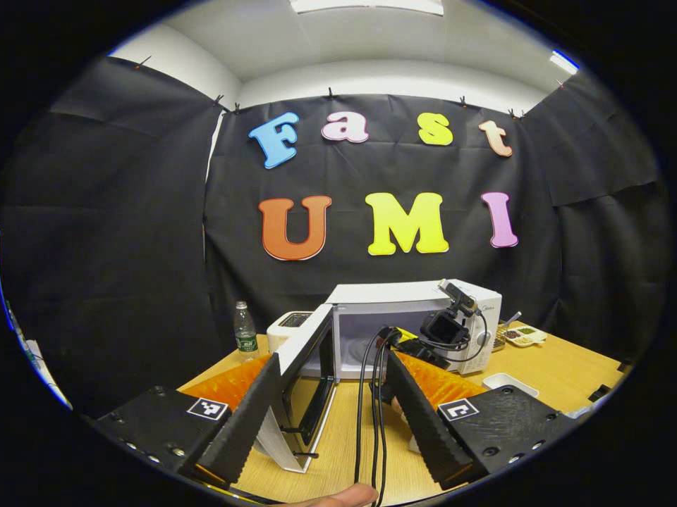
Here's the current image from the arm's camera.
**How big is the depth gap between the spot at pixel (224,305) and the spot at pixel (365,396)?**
That's about 472 millimeters.

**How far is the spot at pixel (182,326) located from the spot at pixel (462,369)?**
I'd say 950 millimeters.

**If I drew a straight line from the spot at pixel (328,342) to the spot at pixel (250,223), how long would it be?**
It comes to 665 millimeters.

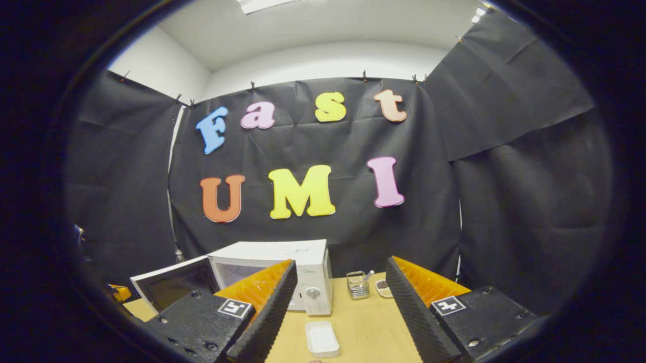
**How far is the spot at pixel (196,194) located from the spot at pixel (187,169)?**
I'd say 200 millimeters.

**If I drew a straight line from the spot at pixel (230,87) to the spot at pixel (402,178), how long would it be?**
It comes to 1590 millimeters.

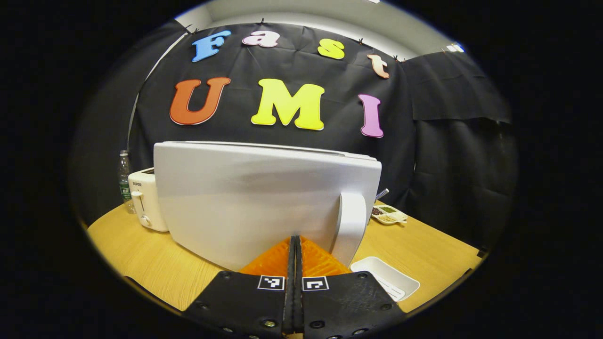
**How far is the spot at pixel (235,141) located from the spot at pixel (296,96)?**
I'd say 382 millimeters.

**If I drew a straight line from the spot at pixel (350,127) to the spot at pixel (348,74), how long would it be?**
It comes to 409 millimeters.

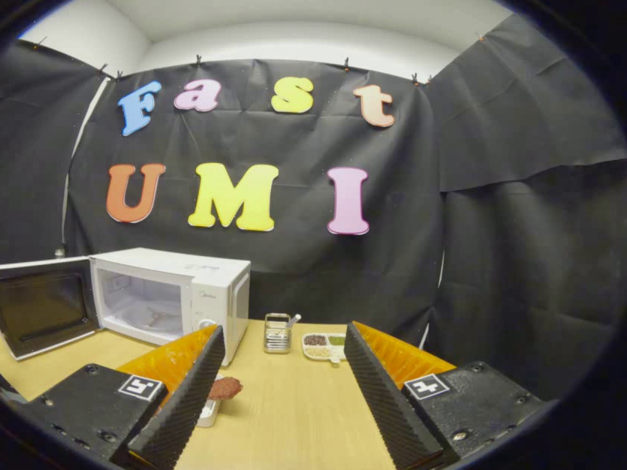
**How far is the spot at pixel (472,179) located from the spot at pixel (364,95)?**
I'd say 697 millimeters.

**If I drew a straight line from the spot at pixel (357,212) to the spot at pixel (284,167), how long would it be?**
It comes to 373 millimeters.

